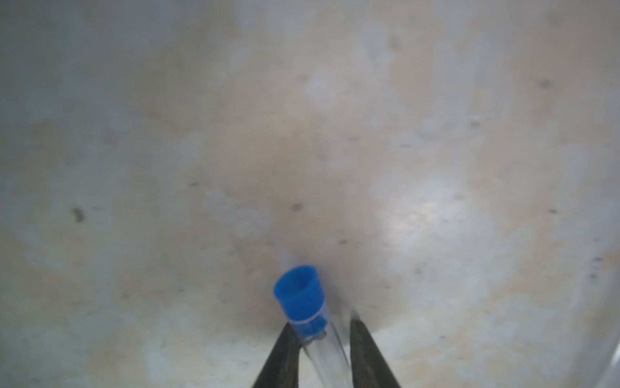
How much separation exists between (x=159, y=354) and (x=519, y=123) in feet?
0.491

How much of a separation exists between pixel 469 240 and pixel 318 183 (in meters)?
0.055

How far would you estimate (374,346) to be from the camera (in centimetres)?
7.7

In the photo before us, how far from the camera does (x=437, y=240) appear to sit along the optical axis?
2.91 inches

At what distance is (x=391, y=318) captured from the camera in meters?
0.084

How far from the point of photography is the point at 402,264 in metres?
0.076

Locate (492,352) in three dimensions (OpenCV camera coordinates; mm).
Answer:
(74, 58, 92)

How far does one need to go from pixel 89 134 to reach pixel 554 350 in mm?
184

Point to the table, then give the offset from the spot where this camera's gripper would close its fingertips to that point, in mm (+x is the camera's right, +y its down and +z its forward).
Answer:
[168, 134], offset (-42, -69, -34)

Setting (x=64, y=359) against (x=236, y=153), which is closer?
(x=236, y=153)

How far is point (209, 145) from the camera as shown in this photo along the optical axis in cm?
6.3

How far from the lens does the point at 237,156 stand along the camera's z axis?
0.064 meters

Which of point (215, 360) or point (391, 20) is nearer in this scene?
point (391, 20)

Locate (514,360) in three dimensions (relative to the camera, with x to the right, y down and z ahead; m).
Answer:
(0.086, 0.062, 0.093)

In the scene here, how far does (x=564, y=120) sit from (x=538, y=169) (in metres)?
0.014

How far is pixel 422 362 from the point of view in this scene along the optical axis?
0.305 feet

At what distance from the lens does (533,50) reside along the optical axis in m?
0.055
